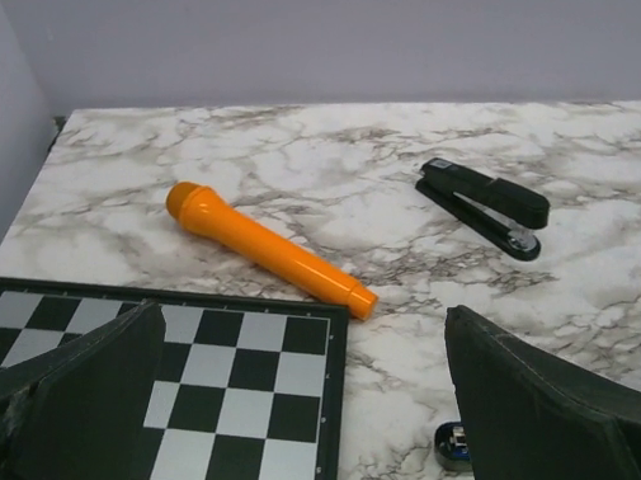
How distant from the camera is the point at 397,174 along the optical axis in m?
0.586

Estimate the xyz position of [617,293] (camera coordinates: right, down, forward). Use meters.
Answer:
(0.280, 0.051, 0.461)

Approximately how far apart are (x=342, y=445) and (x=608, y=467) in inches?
12.66

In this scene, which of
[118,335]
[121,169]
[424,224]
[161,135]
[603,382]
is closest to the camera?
[603,382]

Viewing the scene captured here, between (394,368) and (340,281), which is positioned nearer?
(394,368)

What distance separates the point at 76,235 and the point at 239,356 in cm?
24.4

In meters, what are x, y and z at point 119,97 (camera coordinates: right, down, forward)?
(-0.276, -0.196, 0.687)

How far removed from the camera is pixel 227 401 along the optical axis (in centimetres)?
36.1

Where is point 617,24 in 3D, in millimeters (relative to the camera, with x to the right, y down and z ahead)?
(388, -281, 647)

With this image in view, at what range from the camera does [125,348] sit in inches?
4.70

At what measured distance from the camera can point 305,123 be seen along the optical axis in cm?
66.0

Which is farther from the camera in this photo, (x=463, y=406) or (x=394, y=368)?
(x=394, y=368)

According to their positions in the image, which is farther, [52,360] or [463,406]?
[463,406]

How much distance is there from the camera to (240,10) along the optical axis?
0.615 m

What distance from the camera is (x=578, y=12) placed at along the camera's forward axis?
0.633m

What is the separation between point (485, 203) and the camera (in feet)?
1.630

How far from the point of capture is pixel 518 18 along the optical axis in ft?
2.087

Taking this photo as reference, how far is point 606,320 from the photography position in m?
0.440

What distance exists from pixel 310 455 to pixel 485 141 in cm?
46.2

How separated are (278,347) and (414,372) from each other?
0.370 ft

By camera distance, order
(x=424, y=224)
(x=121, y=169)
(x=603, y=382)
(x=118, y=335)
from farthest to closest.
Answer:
(x=121, y=169)
(x=424, y=224)
(x=118, y=335)
(x=603, y=382)

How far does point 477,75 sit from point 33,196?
58.3cm
